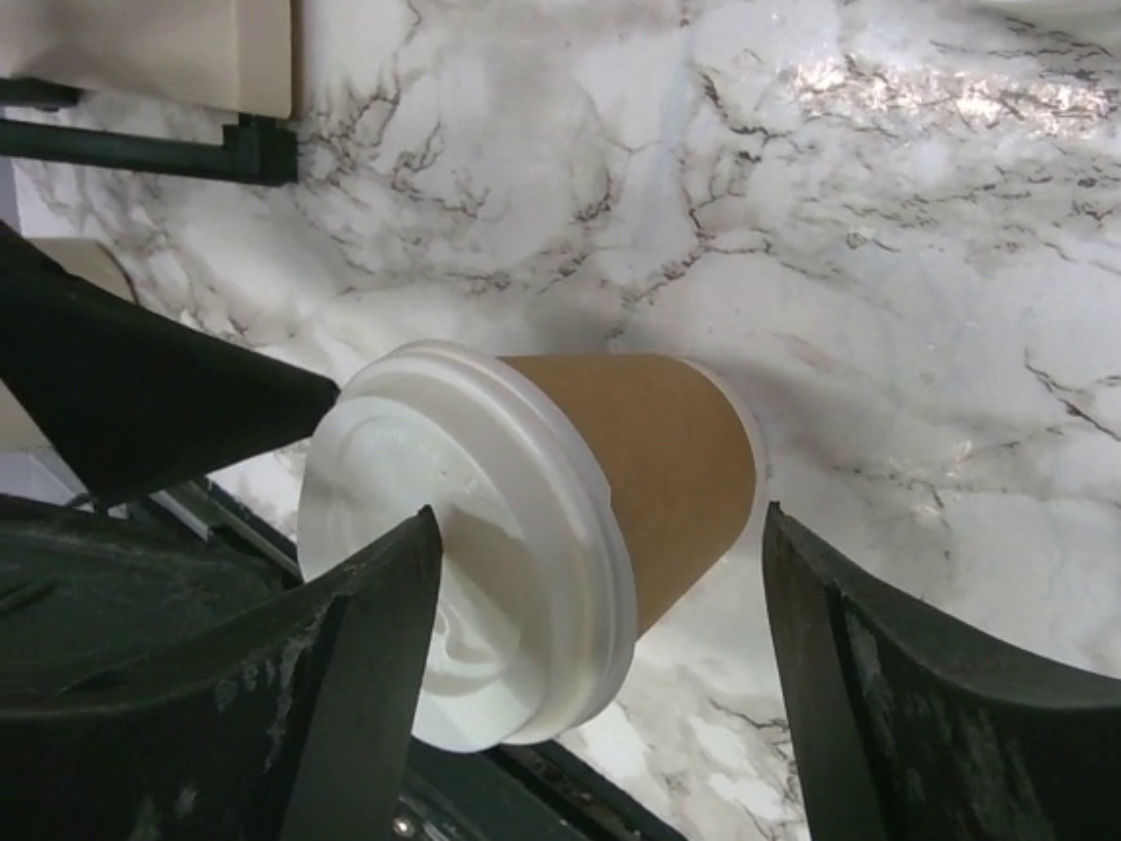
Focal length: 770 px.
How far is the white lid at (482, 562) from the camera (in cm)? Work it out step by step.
Physical size ≈ 8.4 cm
Edges: (354, 378), (589, 717)
Size in the image = sqrt((589 - 354)^2 + (717 - 378)^2) = 412 px
Depth = focal length * physical size / size in the image = 770 * 8.4 / 412 = 15.7 cm
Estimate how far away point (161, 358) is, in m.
0.202
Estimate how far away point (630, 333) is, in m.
0.241
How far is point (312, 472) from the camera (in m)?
0.171
